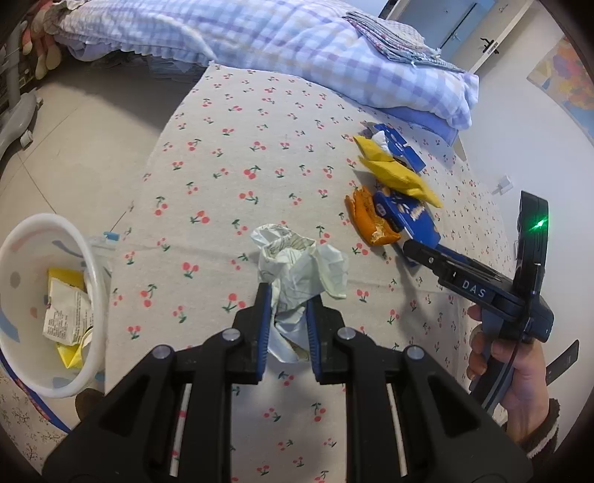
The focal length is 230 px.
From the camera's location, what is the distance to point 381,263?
218mm

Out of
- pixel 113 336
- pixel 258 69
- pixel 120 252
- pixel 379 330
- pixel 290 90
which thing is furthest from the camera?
pixel 258 69

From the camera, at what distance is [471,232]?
0.319 meters

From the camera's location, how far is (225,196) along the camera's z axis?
196 millimetres

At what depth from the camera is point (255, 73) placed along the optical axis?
11.66 inches

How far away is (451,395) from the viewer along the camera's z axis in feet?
0.137

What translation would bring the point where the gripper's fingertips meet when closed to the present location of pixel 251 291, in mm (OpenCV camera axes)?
(-28, 9, 39)

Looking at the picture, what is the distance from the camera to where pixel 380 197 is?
222 mm

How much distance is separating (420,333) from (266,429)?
18.1 centimetres

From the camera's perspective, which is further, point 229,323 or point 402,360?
point 229,323

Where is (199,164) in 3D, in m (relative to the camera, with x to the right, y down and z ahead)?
(-0.087, -0.068, 0.206)

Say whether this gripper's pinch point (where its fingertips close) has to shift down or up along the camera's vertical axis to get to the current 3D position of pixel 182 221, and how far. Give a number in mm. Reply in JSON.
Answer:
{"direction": "up", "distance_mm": 45}

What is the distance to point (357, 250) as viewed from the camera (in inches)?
8.46

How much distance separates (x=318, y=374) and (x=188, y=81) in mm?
972

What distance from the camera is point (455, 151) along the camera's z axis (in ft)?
4.097

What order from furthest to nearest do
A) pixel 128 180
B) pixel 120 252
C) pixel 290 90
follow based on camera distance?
pixel 128 180
pixel 290 90
pixel 120 252

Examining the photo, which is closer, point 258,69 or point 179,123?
point 179,123

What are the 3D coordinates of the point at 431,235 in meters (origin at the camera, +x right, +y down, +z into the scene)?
(0.163, 0.002, 0.224)

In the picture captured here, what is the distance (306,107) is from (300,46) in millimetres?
160

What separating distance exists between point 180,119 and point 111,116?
62.4 cm

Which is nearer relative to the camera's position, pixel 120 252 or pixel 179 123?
pixel 120 252

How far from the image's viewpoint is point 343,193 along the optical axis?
238mm

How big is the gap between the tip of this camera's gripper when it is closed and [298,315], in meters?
0.025

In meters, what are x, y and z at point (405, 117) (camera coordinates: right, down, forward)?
(0.223, -0.221, 0.354)

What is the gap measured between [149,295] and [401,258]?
24.7 cm

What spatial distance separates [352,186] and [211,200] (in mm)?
153

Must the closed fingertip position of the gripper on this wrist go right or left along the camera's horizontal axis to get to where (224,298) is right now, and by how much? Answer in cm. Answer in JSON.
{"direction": "left", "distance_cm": 4.7}
